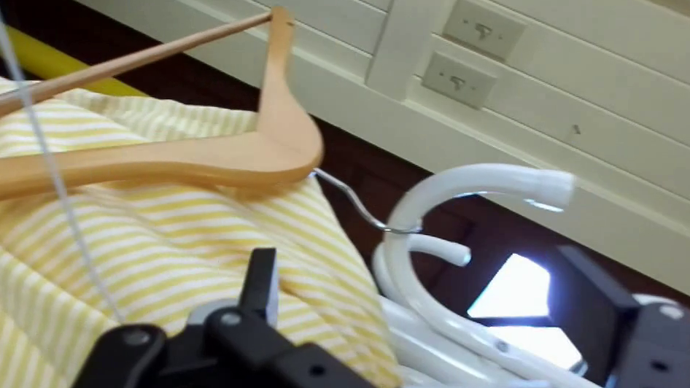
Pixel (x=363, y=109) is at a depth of 108.4 centimetres.
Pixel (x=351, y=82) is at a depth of 106.0 centimetres.
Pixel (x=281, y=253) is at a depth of 28.8 centimetres.
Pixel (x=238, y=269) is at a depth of 27.6 centimetres.
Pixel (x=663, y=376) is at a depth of 9.3 centimetres.
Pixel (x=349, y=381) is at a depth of 8.9 centimetres.
